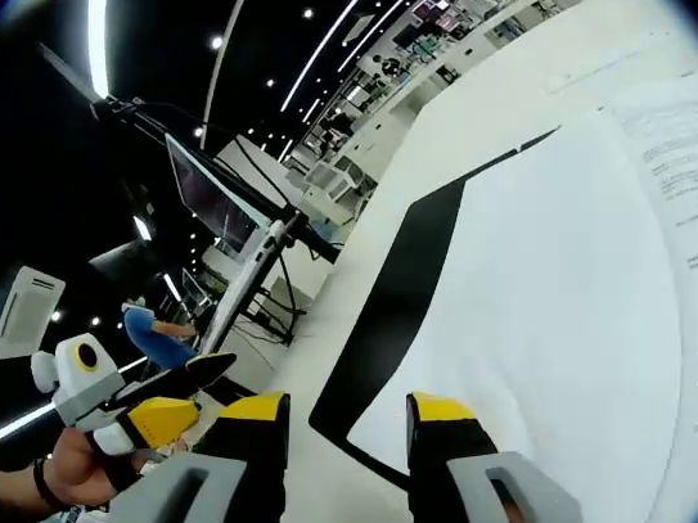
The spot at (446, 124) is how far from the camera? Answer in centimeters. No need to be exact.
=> 51 centimetres.
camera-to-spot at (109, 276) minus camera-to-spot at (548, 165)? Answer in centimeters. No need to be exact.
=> 89 centimetres.
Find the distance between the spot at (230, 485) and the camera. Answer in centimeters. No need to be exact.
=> 4 centimetres.
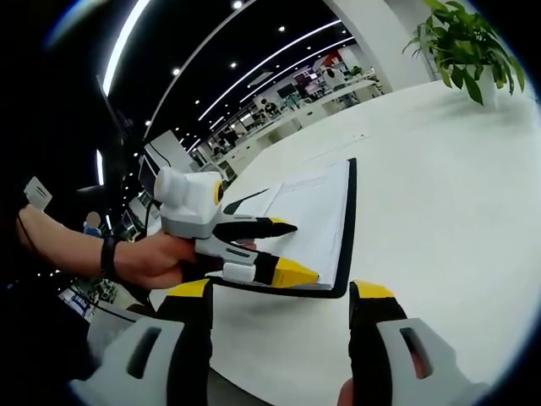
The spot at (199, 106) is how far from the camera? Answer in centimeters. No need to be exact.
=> 437 centimetres.
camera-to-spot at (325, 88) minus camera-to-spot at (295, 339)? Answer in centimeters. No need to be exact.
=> 380 centimetres.
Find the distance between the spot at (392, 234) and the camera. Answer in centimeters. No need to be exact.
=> 18 centimetres.
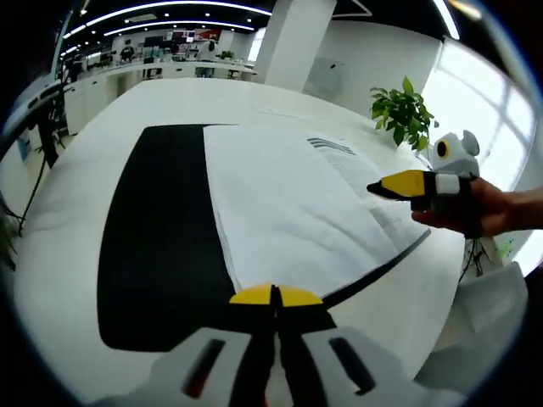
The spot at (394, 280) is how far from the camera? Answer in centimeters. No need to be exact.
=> 16 centimetres.
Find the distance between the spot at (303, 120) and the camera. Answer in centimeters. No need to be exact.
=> 46 centimetres.
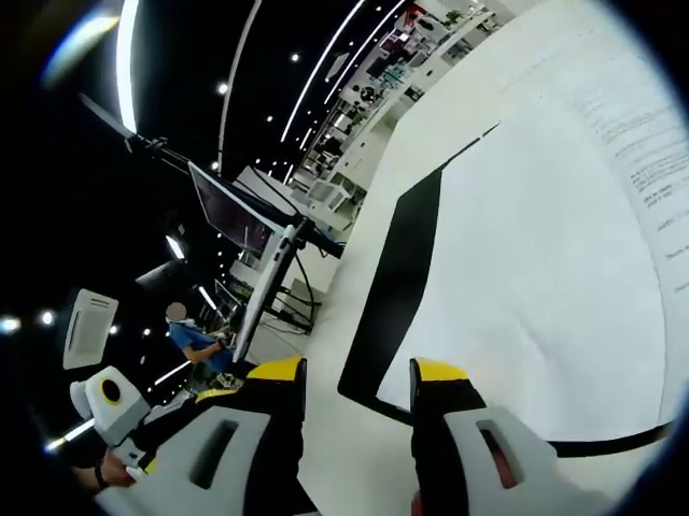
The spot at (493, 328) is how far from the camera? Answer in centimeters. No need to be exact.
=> 12 centimetres.
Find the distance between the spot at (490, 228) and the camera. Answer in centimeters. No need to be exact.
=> 16 centimetres.
